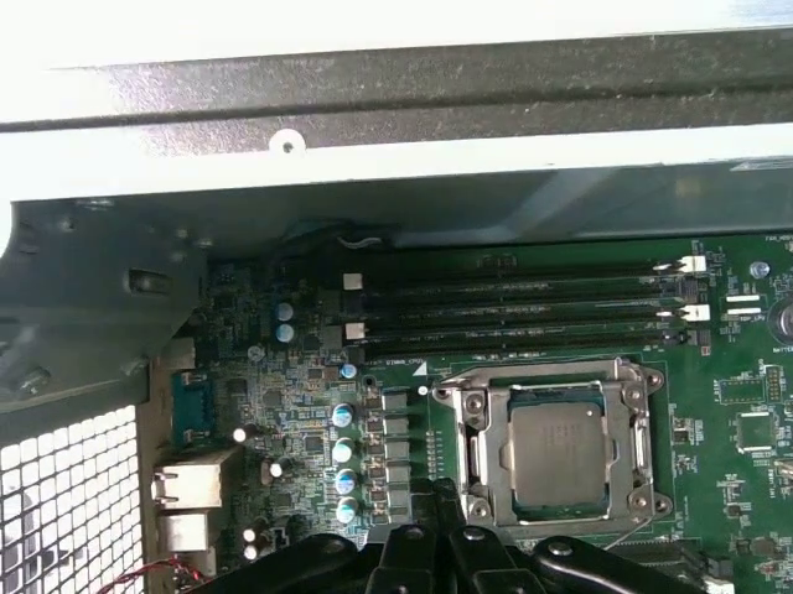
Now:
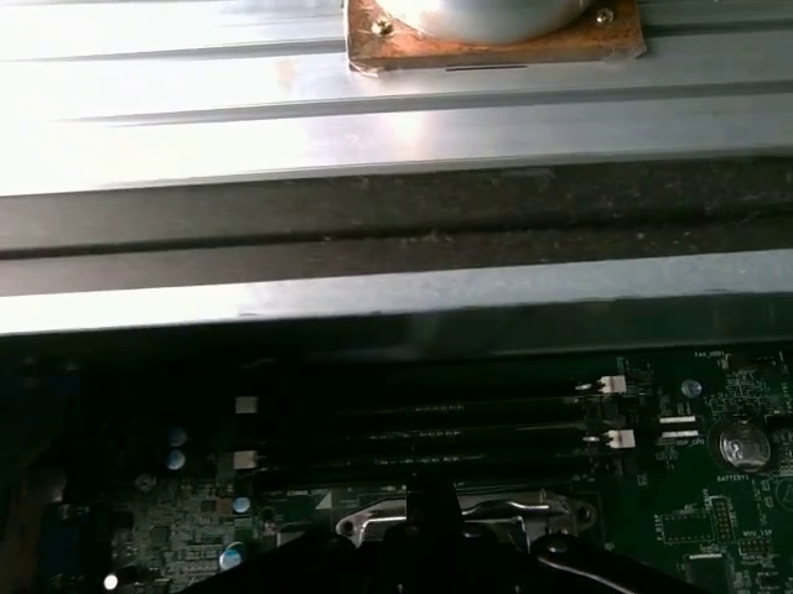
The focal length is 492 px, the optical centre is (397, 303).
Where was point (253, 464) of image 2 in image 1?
[362, 335]
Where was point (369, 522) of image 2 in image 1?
[462, 386]
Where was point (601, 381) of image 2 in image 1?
[681, 261]
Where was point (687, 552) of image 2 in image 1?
[739, 411]
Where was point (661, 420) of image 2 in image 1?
[727, 298]
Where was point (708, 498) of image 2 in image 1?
[762, 366]
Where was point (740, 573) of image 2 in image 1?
[783, 428]
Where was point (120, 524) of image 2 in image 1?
[236, 389]
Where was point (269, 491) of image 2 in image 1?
[370, 361]
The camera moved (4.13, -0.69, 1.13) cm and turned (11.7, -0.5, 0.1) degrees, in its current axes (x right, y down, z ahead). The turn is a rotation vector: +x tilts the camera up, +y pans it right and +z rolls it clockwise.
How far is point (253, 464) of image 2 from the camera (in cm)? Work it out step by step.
In image 1: (362, 335)
Lens distortion: small
Corrected for the turn = (362, 335) rotated by (-11.7, 0.5, -0.1) degrees = (365, 439)
Parallax in x = 365 - 253 = 112 px
Pixels from centre = 365 - 397 = -32 px
Depth = (focal length * move right - pixels from centre * move ahead) / parallax = (492 * 4.13 - (-32) * 1.13) / 112 = (2031.96 - (-36.16)) / 112 = 2068.12 / 112 = 18.5 cm
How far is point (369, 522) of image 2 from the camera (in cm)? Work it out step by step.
In image 1: (462, 386)
Lens distortion: small
Corrected for the turn = (462, 386) rotated by (-11.7, 0.5, -0.1) degrees = (471, 495)
Parallax in x = 471 - 369 = 102 px
Pixels from centre = 471 - 397 = 74 px
Depth = (focal length * move right - pixels from centre * move ahead) / parallax = (492 * 4.13 - 74 * 1.13) / 102 = (2031.96 - 83.62) / 102 = 1948.34 / 102 = 19.1 cm
